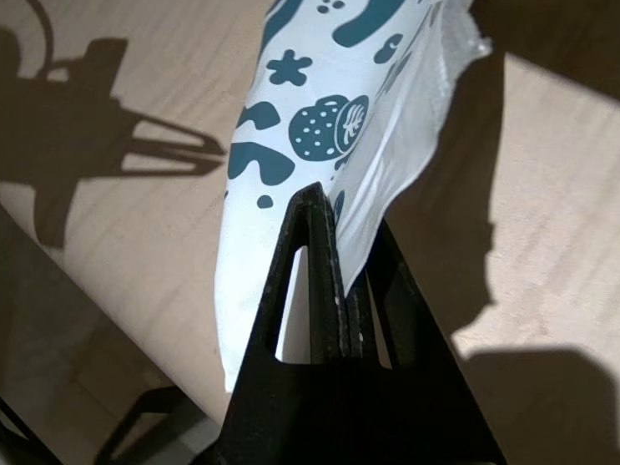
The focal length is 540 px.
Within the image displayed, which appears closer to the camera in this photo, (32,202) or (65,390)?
(32,202)

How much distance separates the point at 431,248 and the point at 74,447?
1170 mm

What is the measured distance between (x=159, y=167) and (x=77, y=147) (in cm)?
6.0

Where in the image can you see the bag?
[325,83]

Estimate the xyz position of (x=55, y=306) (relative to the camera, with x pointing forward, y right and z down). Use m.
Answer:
(1.240, -0.600, 0.174)

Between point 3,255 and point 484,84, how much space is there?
140.2 cm

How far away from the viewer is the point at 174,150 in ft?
0.906

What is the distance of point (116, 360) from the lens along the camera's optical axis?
1.158m

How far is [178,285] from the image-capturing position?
0.830 feet

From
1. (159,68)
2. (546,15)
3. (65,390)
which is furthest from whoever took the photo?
(65,390)

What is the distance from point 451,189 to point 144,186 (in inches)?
6.06

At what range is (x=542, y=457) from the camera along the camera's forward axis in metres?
0.185

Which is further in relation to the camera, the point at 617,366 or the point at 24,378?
the point at 24,378

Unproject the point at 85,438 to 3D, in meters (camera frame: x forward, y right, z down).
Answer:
(1.136, -0.482, 0.441)

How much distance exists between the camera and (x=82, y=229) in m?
0.283

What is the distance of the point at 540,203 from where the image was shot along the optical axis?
20.8cm

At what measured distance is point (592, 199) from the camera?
20.1cm

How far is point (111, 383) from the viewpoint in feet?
3.759
